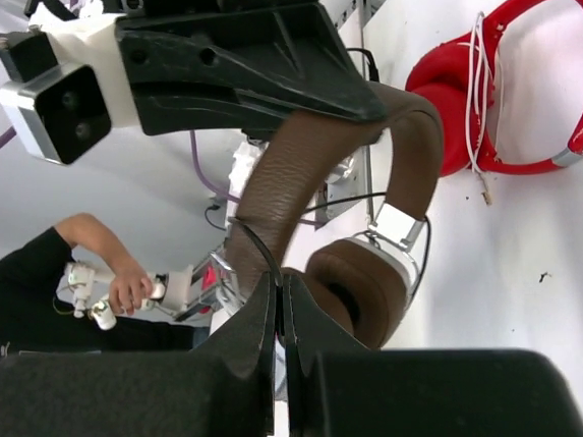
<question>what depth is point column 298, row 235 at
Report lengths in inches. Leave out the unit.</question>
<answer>27.3</answer>
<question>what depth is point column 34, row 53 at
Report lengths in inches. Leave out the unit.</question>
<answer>7.1</answer>
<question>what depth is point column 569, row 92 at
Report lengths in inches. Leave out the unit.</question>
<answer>12.9</answer>
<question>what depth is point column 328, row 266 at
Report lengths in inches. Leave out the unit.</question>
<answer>10.3</answer>
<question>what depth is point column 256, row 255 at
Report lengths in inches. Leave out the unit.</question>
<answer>6.5</answer>
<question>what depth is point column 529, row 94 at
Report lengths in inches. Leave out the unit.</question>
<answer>14.3</answer>
